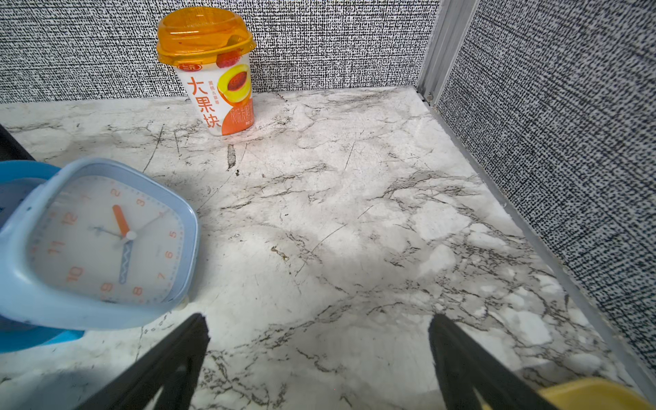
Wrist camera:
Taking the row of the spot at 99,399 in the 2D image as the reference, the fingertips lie above it.
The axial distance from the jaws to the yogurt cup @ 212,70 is 20.8 cm.
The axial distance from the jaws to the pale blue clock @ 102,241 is 4.2 cm.
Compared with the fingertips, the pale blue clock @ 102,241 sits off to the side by 12.3 cm to the left.
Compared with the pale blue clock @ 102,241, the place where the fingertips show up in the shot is lower.
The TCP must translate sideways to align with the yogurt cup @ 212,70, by 11.6 cm to the left.
